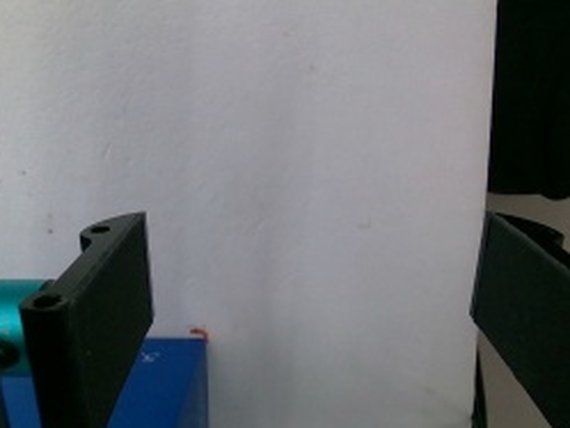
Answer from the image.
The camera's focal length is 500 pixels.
(1) What's the z-distance of the spot at pixel 429,243 from the camera? Answer in centimetres. Return JSON.
Solution: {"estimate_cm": 26.2}
(2) The spot at pixel 24,355 is how far from the camera? Answer in centimetres. Return JSON.
Solution: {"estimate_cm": 7.8}
(3) Compute the depth of the spot at pixel 58,214 in camera coordinates. Answer in centimetres. Return JSON.
Solution: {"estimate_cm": 25.1}
(4) Depth to the spot at pixel 550,161, please. Answer in centimetres. Return JSON.
Solution: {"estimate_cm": 39.0}
(5) The spot at pixel 62,422 and the spot at pixel 111,24: which one is nearer to the camera? Return JSON.
Solution: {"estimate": "spot at pixel 62,422"}
(6) Depth to the spot at pixel 388,207, please. Answer in centimetres. Return JSON.
Solution: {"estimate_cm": 25.9}
